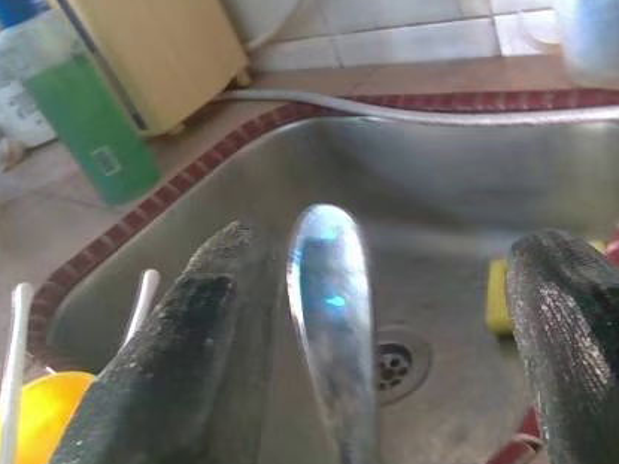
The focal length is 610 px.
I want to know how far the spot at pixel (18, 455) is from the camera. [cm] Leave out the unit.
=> 22.4
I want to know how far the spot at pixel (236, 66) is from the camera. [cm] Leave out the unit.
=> 68.5
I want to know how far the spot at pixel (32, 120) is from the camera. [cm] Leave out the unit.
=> 83.2
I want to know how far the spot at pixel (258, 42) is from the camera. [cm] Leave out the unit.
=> 68.4
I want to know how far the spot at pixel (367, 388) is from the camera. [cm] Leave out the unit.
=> 9.9
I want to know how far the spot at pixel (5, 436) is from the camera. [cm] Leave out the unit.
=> 22.3
